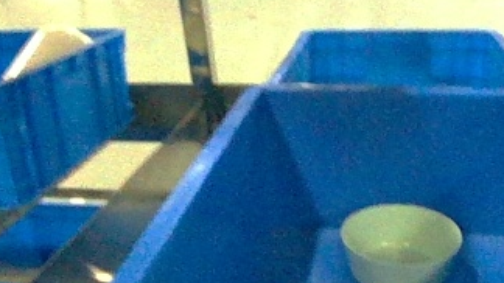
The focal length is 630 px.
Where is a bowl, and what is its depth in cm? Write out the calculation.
Location: (402, 248)
Edge pixels: (349, 255), (461, 244)
Size in the image = √((461 − 349)² + (255 − 244)²) = 113 px
True size ≈ 11.3 cm
Distance = focal length × true size / size in the image = 630 × 11.3 / 113 = 63.0 cm
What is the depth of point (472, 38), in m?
1.047
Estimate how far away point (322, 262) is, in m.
0.666
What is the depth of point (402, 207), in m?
0.674
